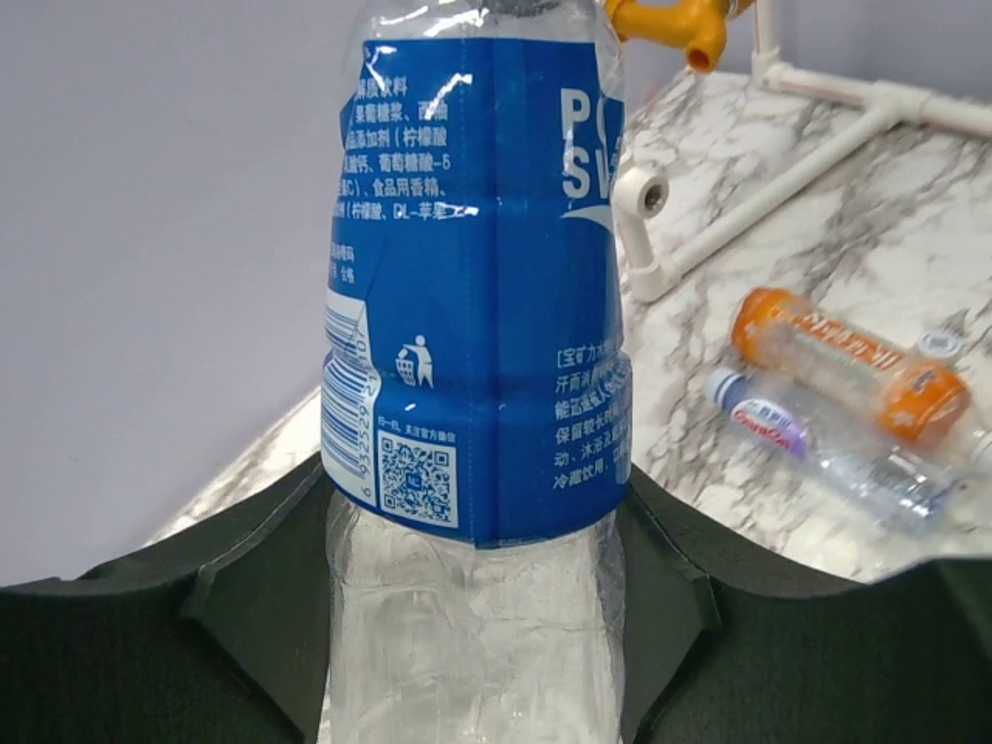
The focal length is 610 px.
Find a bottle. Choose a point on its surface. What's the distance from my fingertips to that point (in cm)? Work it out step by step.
Where the fingertips would meet: at (473, 456), depth ≈ 14.9 cm
Bottle: at (904, 489), depth ≈ 43.4 cm
Forward = object depth - fingertip depth = 43.4 - 14.9 = 28.5 cm
Right of the fingertips ≈ 29.8 cm
Down from the fingertips ≈ 6.0 cm
Distance = √(forward² + right² + down²) = √(28.5² + 29.8² + 6.0²) = 41.7 cm
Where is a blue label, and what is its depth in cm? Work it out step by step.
Location: (476, 368)
Opposite edges: (476, 39), (476, 544)
Size in the image = 544 - 39 = 505 px
Actual size ≈ 7.1 cm
Distance from the camera = focal length × actual size / size in the image = 610 × 7.1 / 505 = 8.6 cm
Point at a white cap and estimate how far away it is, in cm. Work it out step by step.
Location: (721, 378)
Opposite edges: (708, 400), (731, 369)
Size in the image = √((731 - 708)² + (400 - 369)²) = 39 px
Actual size ≈ 3.2 cm
Distance from the camera = focal length × actual size / size in the image = 610 × 3.2 / 39 = 50.1 cm
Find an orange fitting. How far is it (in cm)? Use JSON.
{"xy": [690, 24], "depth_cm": 35.7}
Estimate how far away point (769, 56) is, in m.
0.776
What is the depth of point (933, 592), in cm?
3.7
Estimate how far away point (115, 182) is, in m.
0.532
